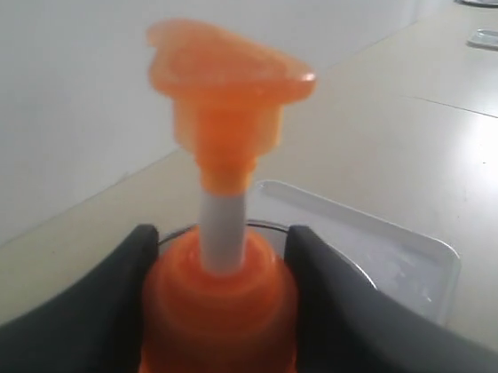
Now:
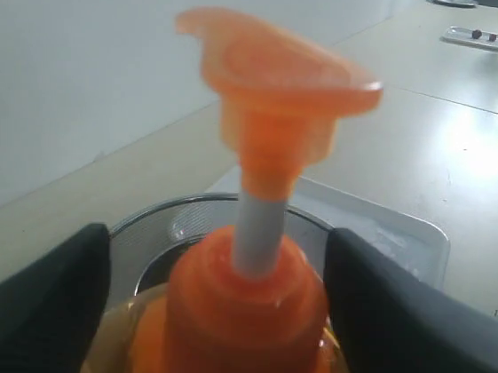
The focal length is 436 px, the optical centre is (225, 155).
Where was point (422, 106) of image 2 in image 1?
[443, 117]
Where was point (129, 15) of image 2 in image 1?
[148, 45]
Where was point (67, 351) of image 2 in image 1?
on the gripper
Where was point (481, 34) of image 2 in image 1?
out of view
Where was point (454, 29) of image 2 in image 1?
[481, 32]
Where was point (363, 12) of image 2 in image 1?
[386, 20]
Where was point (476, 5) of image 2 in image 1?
out of view
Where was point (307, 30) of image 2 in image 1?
[326, 43]
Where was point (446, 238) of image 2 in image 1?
[458, 256]
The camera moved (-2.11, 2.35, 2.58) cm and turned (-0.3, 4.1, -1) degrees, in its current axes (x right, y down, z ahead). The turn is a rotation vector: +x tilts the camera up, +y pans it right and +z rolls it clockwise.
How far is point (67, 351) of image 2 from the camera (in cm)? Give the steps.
Same point in image 1: it moves with the camera, so can't triangulate
Estimated depth ~ 9.2 cm
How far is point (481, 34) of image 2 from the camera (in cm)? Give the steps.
Same point in image 1: out of view, so can't triangulate
Estimated depth ~ 135.1 cm
